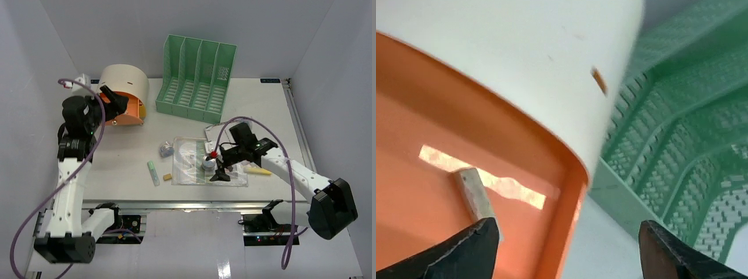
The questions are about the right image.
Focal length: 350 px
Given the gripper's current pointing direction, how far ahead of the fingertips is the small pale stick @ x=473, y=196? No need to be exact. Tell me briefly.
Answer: Still 6 cm.
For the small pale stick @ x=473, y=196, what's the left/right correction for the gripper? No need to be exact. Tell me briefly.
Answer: Should be 6 cm to the left.
